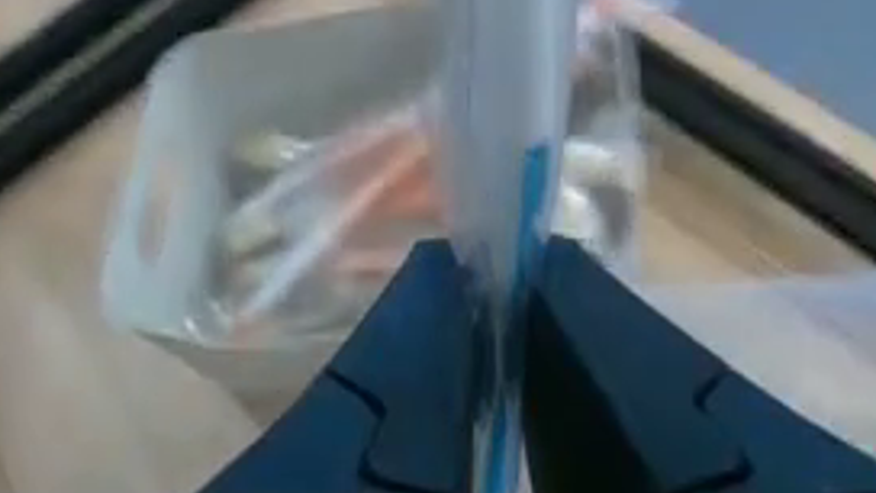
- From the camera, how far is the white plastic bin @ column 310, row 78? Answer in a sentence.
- The depth is 45.2 cm.
